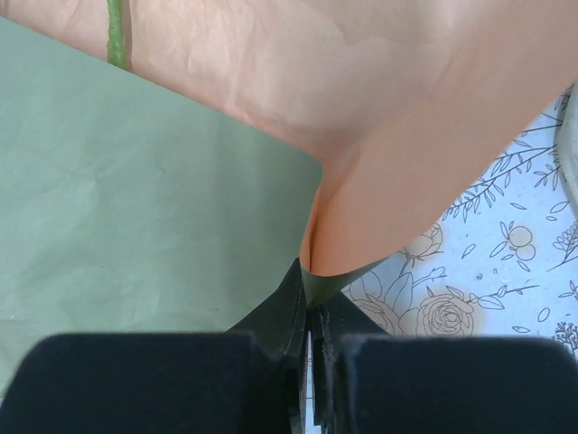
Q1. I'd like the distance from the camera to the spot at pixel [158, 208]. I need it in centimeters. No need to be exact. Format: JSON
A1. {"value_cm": 19}

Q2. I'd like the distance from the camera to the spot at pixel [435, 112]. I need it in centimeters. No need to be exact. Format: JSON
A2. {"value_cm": 17}

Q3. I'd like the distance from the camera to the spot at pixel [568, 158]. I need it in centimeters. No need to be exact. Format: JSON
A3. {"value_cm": 16}

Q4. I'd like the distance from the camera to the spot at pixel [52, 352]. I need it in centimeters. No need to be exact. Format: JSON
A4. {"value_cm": 3}

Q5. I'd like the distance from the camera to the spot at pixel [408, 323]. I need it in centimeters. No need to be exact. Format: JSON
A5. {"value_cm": 18}

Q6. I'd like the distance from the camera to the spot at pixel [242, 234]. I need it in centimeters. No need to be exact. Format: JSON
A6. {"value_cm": 19}

